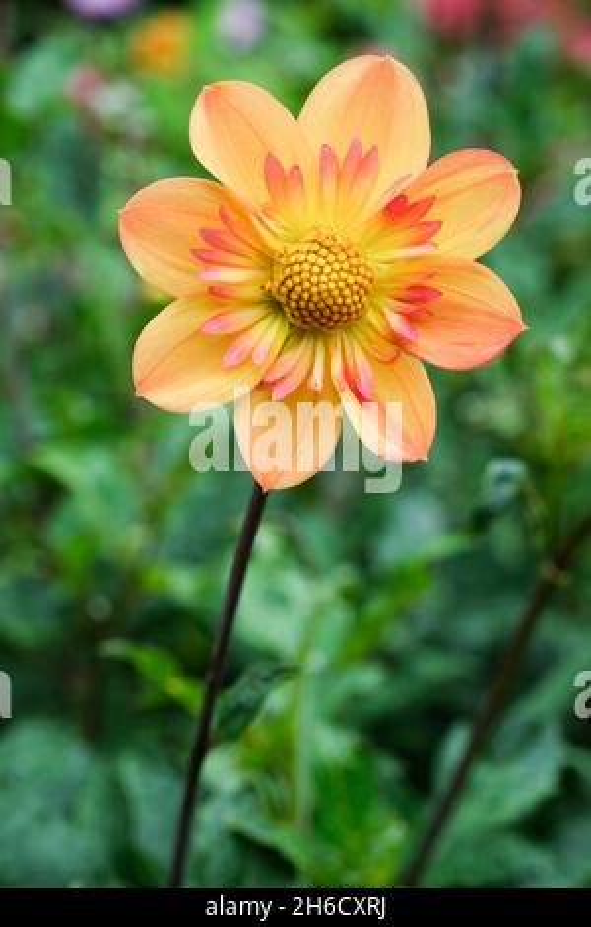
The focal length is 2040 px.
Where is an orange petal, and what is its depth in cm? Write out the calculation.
Location: (371, 115)
Opposite edges: (318, 83), (428, 152)
Size in pixels = √((428 − 318)² + (152 − 83)²) = 130 px
Real size ≈ 2.5 cm
Distance from the camera = focal length × real size ÷ size in pixels = 2040 × 2.5 ÷ 130 = 39.2 cm
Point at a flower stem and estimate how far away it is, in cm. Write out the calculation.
Location: (215, 685)
Opposite edges: (172, 886), (255, 484)
Size in pixels = √((255 − 172)² + (886 − 484)²) = 410 px
Real size ≈ 8.3 cm
Distance from the camera = focal length × real size ÷ size in pixels = 2040 × 8.3 ÷ 410 = 41.3 cm
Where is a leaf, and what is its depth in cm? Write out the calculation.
Location: (156, 673)
Opposite edges: (111, 640), (197, 703)
Size in pixels = √((197 − 111)² + (703 − 640)²) = 107 px
Real size ≈ 2.6 cm
Distance from the camera = focal length × real size ÷ size in pixels = 2040 × 2.6 ÷ 107 = 49.6 cm
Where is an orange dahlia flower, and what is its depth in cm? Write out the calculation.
Location: (322, 265)
Opposite edges: (188, 411), (428, 119)
Size in pixels = √((428 − 188)² + (411 − 119)²) = 378 px
Real size ≈ 7.1 cm
Distance from the camera = focal length × real size ÷ size in pixels = 2040 × 7.1 ÷ 378 = 38.3 cm
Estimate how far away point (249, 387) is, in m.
0.380
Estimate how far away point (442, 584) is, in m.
0.659
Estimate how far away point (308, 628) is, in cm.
57.6
